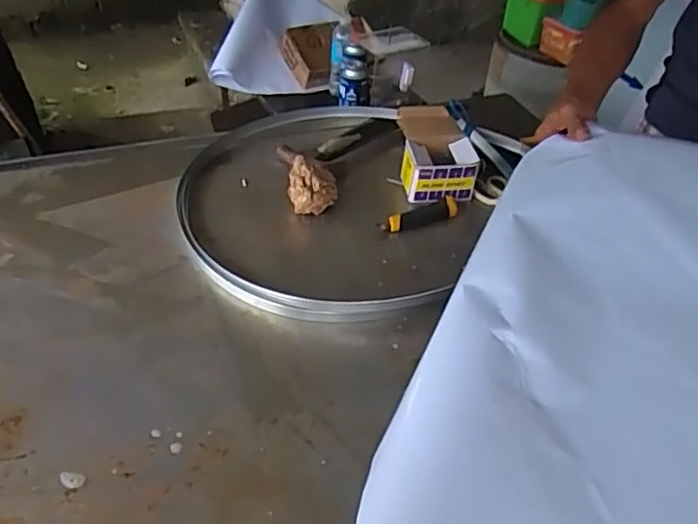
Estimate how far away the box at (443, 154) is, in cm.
105.6
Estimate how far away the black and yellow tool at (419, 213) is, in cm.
98.4
